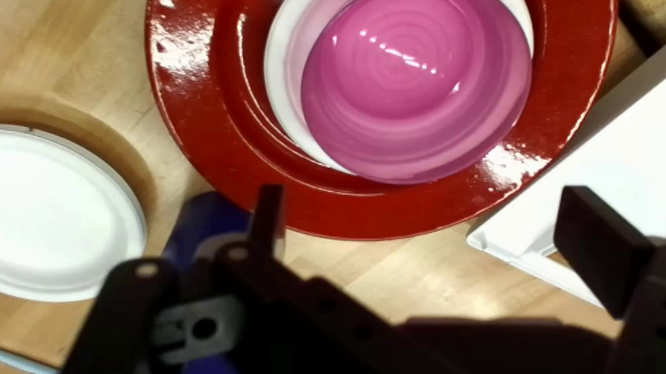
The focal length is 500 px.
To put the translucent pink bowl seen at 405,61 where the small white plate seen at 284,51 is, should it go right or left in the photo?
Left
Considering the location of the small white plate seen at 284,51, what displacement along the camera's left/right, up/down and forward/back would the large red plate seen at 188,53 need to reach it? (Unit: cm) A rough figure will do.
Right 5 cm, up 0 cm and back 0 cm
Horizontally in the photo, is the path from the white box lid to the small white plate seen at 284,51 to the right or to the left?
Left
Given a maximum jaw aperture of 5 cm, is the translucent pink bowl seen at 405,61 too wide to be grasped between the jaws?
Yes
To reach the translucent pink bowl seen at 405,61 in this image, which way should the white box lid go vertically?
Up
